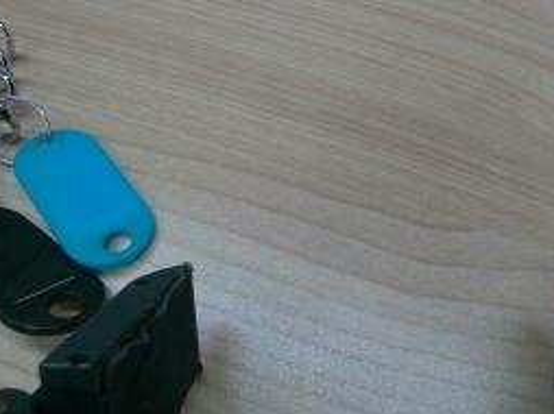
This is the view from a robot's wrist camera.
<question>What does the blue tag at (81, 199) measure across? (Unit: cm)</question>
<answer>I'd put it at 2.2 centimetres.</answer>
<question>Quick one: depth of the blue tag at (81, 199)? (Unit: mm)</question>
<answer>It's 119 millimetres away.</answer>
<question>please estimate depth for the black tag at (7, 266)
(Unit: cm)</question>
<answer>11.0 centimetres, roughly.</answer>
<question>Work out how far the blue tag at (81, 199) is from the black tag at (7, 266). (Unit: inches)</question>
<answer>approx 0.9 inches</answer>
